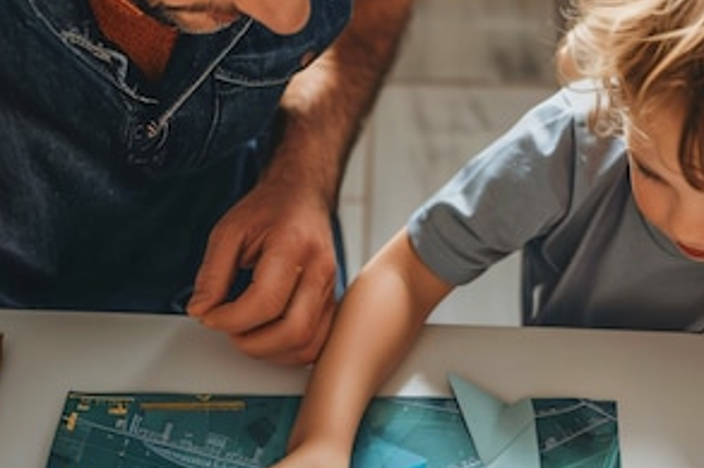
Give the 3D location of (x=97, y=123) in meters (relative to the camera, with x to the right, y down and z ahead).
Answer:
(-0.19, -0.08, 0.99)

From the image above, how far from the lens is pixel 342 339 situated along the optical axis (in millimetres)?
950

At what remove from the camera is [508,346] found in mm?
978

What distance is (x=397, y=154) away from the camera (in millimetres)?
1958

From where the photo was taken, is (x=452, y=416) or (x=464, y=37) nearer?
(x=452, y=416)

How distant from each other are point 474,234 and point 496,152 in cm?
7

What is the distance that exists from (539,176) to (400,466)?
0.26 meters

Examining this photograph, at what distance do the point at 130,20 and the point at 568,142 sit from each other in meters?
0.35

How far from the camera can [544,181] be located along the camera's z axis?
1023 millimetres

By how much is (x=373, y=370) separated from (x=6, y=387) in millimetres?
270

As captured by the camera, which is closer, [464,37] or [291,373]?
[291,373]

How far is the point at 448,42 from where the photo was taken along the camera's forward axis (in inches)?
81.8

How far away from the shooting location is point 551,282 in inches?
46.5

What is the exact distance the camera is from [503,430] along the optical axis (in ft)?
3.06

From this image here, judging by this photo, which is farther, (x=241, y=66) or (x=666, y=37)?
(x=241, y=66)

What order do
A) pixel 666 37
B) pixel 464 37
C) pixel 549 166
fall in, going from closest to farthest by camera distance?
pixel 666 37, pixel 549 166, pixel 464 37

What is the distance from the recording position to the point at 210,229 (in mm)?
1202

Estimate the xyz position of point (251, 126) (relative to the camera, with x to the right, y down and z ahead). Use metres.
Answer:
(-0.09, -0.09, 1.12)

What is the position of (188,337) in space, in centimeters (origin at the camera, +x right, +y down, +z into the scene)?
(-12, 8, 99)

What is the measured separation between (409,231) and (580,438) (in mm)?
224

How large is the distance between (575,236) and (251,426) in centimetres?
34

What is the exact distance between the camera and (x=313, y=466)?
34.9 inches

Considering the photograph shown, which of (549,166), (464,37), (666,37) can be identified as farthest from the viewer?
(464,37)
